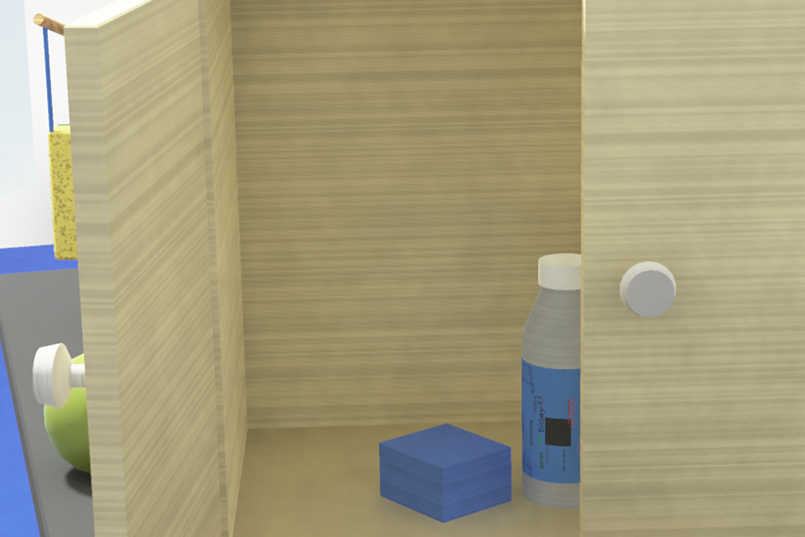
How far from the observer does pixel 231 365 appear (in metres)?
1.08

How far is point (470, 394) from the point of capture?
1.22m

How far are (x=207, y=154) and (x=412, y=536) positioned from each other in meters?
0.24

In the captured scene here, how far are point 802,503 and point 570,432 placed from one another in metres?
0.13

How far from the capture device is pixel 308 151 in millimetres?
1180

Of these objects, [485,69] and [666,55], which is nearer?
[666,55]

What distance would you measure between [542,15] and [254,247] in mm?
223

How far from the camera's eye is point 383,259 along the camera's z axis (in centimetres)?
119.8

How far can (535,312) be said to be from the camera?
1072 mm

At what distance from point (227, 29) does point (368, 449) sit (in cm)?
26.5

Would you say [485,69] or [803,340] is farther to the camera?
[485,69]

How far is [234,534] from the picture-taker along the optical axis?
3.463ft

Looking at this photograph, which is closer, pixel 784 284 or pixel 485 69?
pixel 784 284

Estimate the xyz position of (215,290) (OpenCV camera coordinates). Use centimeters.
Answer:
(-9.5, 1.1, 99.1)

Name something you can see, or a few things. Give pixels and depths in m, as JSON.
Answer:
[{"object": "block", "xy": [445, 472], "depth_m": 1.059}]

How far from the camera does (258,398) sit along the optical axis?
1.22m

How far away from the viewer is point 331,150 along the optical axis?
3.873 feet

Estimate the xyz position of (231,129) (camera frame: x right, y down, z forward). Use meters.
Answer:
(-0.099, -0.081, 1.140)
